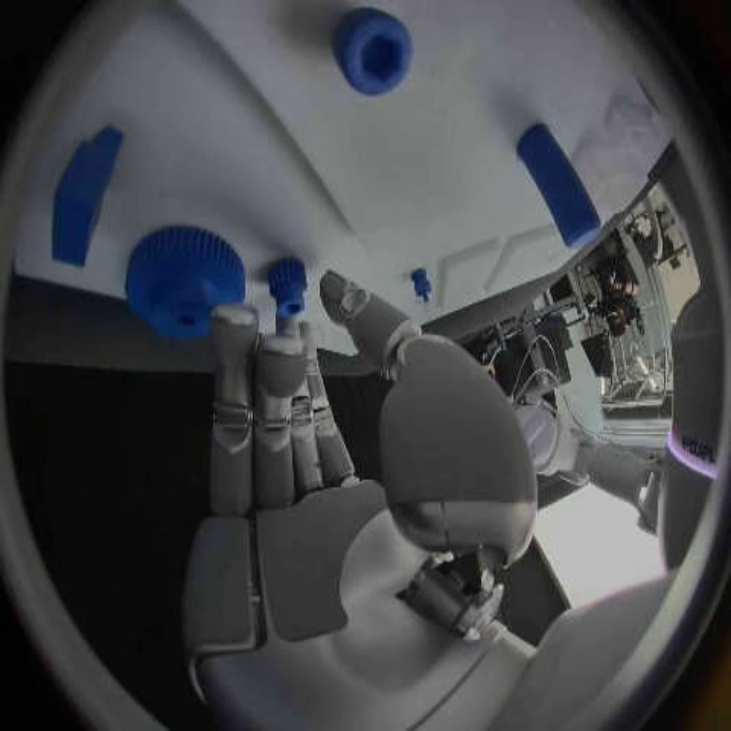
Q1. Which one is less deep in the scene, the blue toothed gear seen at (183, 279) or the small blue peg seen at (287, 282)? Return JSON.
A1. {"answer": "blue toothed gear"}

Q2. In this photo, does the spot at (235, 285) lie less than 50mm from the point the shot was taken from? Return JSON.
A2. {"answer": false}

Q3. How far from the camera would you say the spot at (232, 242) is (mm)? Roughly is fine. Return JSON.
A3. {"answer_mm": 76}

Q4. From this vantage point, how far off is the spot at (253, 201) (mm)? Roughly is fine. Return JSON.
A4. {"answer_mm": 64}

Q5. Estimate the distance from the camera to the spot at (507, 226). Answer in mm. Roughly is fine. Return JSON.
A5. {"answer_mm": 113}

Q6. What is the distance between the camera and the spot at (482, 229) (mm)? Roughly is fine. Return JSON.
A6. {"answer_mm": 115}

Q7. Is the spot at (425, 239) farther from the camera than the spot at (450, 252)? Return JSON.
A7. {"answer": false}

